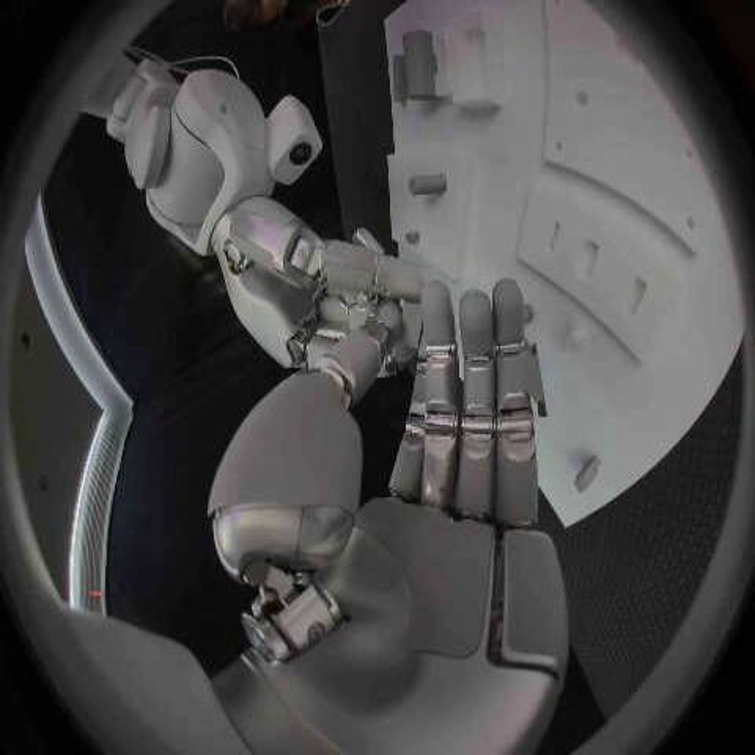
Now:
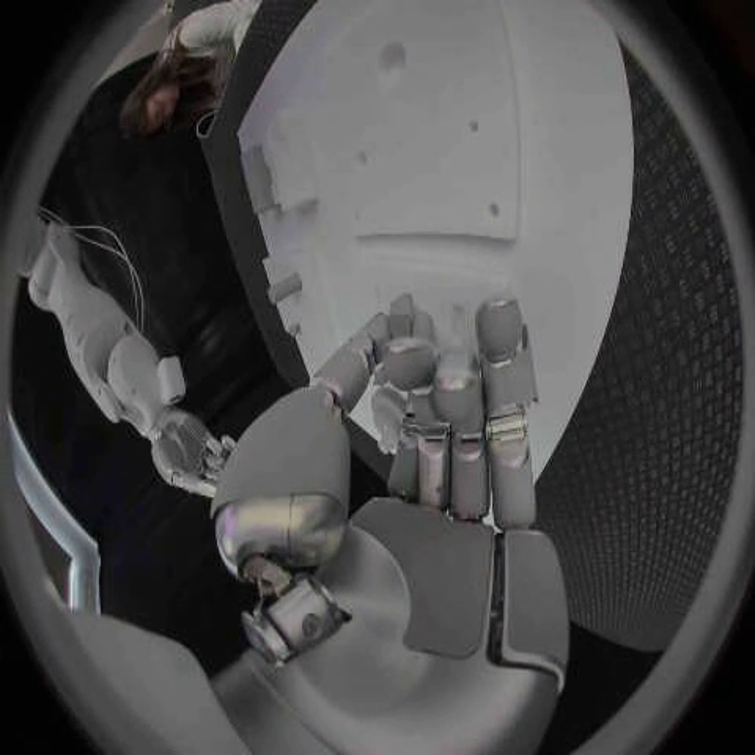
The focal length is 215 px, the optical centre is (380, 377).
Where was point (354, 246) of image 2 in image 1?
[537, 171]
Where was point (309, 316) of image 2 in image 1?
[439, 226]
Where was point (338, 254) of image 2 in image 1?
[511, 171]
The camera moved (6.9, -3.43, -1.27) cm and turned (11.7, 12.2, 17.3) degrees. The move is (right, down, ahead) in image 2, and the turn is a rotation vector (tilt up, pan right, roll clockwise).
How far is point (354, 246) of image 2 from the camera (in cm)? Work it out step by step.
Same point in image 1: (537, 171)
Lens distortion: too large to triangulate
Estimated depth ≈ 15.4 cm
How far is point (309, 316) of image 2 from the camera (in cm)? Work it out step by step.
Same point in image 1: (439, 226)
Lens distortion: too large to triangulate
Estimated depth ≈ 25.2 cm
